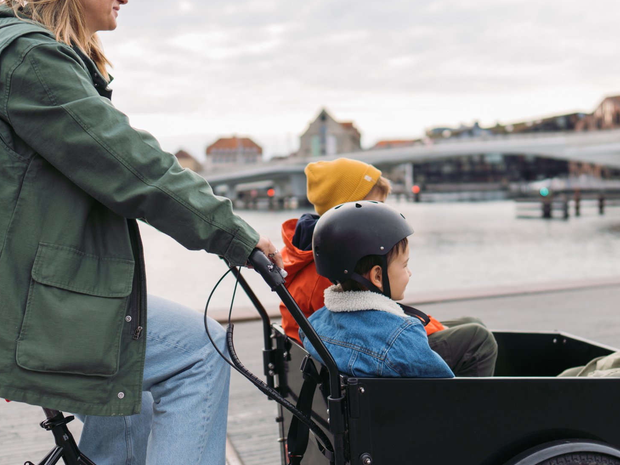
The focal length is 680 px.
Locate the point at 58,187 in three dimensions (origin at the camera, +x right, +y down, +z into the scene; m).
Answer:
(-0.46, -0.08, 1.26)

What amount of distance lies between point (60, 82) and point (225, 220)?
14.7 inches

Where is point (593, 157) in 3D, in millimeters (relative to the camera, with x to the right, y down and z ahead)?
(17075, -4513, 39969)

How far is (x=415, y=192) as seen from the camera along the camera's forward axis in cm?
6741

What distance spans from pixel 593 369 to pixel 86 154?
1439 mm

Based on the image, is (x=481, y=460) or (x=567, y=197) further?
(x=567, y=197)

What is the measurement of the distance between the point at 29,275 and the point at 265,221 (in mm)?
41805

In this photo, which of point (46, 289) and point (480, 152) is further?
point (480, 152)

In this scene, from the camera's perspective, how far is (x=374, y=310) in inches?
59.5

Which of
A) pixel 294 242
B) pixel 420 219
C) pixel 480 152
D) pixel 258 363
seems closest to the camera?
pixel 294 242

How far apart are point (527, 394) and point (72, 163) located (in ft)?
3.38

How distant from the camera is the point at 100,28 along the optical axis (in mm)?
1467

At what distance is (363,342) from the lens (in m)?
1.48

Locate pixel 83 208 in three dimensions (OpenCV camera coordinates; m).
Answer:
(-0.42, -0.04, 1.28)

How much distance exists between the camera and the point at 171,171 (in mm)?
1256

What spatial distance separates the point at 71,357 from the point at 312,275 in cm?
90

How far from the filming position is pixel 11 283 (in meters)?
1.22

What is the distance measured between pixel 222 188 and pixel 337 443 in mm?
61045

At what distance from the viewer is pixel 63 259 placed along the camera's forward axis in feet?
4.06

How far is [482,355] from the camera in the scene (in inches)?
69.1

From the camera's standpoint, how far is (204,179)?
123 cm

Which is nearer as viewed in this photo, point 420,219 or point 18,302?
point 18,302

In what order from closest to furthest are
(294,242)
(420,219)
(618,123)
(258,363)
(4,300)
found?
1. (4,300)
2. (294,242)
3. (258,363)
4. (420,219)
5. (618,123)
